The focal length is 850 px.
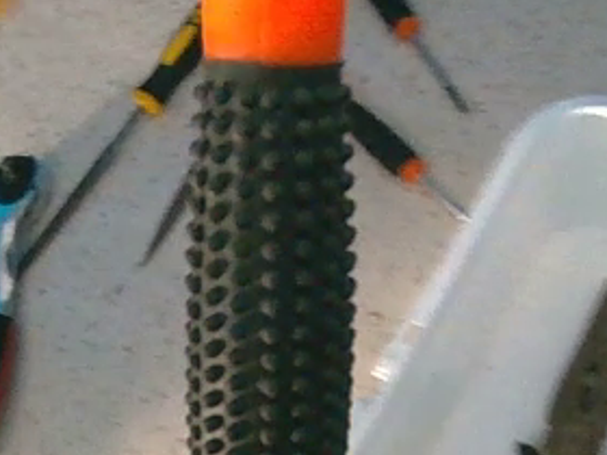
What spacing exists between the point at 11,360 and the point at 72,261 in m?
0.05

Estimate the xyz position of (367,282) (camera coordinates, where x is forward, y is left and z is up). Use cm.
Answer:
(34.2, -2.5, -2.3)

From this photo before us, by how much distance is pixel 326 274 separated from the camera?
0.06 meters

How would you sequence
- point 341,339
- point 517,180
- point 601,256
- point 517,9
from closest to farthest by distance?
point 341,339 < point 517,180 < point 601,256 < point 517,9

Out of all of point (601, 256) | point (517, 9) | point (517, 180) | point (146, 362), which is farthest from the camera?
point (517, 9)

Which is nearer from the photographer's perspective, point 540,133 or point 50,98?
point 540,133

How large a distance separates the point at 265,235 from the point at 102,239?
13.35 inches

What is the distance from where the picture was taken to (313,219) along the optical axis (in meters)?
0.06

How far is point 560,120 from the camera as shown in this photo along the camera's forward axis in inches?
10.61

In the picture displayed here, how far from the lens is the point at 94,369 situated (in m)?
0.36

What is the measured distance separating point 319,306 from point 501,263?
239mm

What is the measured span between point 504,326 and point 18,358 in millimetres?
212

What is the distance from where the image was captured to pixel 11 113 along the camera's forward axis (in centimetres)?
44.4

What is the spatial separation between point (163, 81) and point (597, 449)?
255 mm

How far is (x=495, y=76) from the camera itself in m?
0.37

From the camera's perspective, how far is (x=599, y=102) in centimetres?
26.8

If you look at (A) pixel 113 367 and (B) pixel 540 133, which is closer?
(B) pixel 540 133

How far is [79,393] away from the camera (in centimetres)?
35.6

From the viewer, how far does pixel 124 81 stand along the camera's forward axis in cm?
43.0

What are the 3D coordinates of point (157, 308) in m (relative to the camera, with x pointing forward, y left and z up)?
(0.364, 0.064, -0.036)

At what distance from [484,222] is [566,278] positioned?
72mm

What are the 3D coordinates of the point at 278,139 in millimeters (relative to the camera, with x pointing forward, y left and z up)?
(61, 2, 6)
